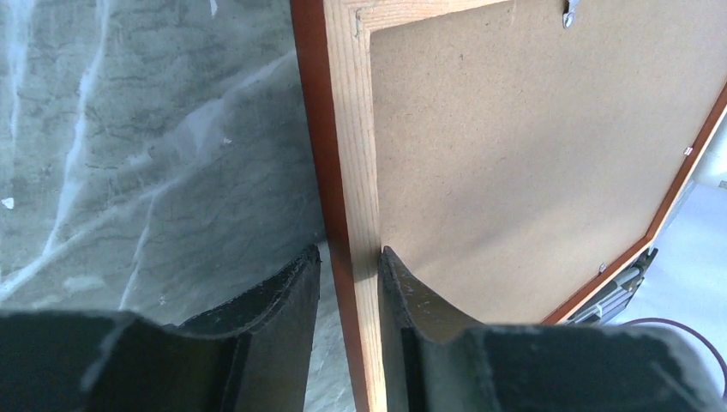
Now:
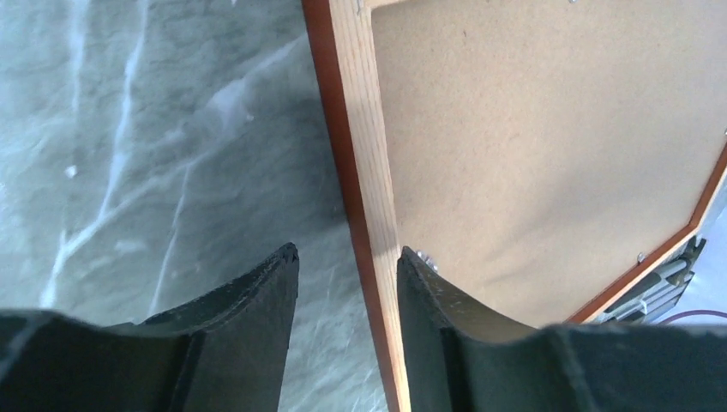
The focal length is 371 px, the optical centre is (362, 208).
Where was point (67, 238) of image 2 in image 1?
[3, 278]
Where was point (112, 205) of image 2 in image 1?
[61, 239]
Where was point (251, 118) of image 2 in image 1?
[228, 141]
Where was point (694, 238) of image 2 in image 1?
[648, 247]
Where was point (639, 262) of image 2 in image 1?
[600, 272]
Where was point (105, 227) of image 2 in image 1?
[51, 263]
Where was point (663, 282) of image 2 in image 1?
[618, 288]
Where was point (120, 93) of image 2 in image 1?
[72, 114]
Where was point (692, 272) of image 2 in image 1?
[643, 278]
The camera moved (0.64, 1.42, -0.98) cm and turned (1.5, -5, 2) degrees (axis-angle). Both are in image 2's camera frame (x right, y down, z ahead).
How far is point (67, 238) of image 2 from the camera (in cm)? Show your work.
Match in image 1: (3, 278)
Lens distortion: small
Without the rotation = (3, 278) rotated by (-1.5, 5, -2) degrees = (62, 294)
Parallax in y = 294 - 238 = 56 px
Pixels from centre = 294 - 208 = 86 px
Depth = (focal length * move down - pixels from centre * move ahead) / parallax = (371 * 1.42 - 86 * (-0.98)) / 56 = (526.82 - (-84.28)) / 56 = 611.1 / 56 = 10.9 cm
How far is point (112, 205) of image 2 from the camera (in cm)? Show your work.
Match in image 1: (61, 239)
Lens distortion: small
Without the rotation = (61, 239) rotated by (-1.5, 5, -2) degrees = (112, 256)
Parallax in y = 256 - 205 = 51 px
Pixels from centre = 256 - 208 = 48 px
Depth = (focal length * move down - pixels from centre * move ahead) / parallax = (371 * 1.42 - 48 * (-0.98)) / 51 = (526.82 - (-47.04)) / 51 = 573.86 / 51 = 11.3 cm
